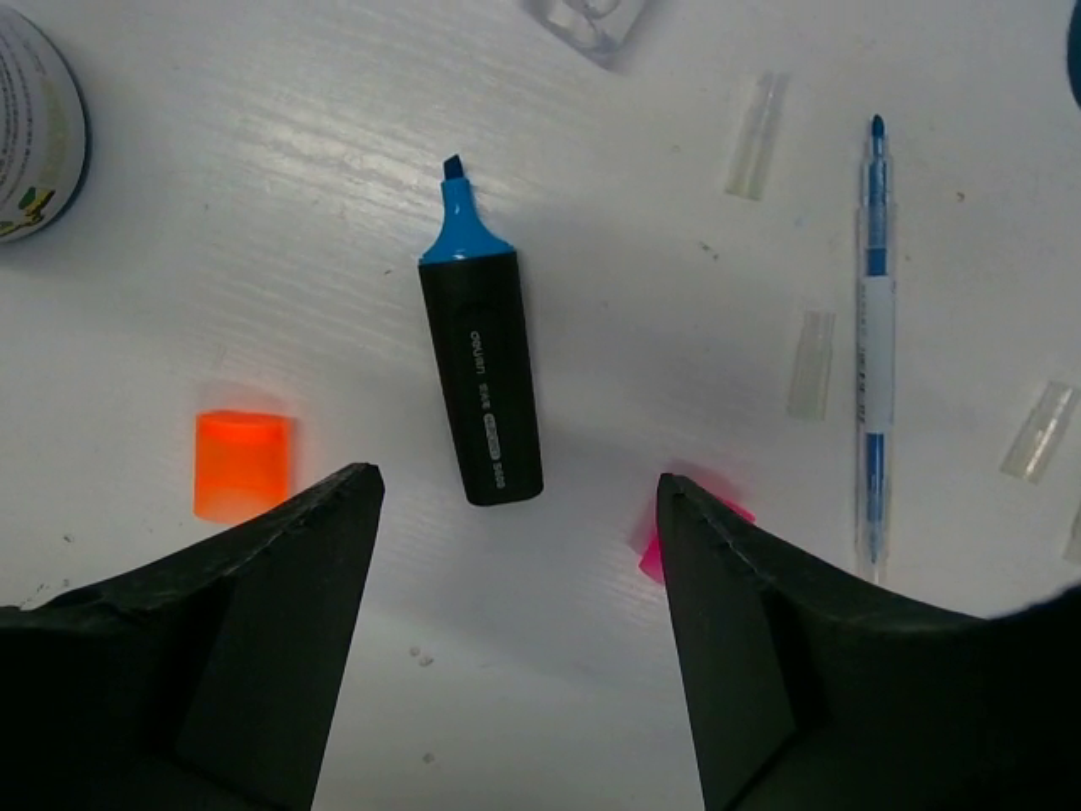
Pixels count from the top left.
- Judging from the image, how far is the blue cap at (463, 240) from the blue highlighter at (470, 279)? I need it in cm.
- About 1 cm, straight-line.
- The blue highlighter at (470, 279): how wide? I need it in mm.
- 26 mm or so.
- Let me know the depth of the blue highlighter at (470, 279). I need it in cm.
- Somewhere near 18 cm.
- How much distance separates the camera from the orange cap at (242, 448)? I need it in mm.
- Maybe 192 mm.
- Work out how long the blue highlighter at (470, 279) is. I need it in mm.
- Around 98 mm long.
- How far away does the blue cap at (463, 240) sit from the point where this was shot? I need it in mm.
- Its depth is about 179 mm.
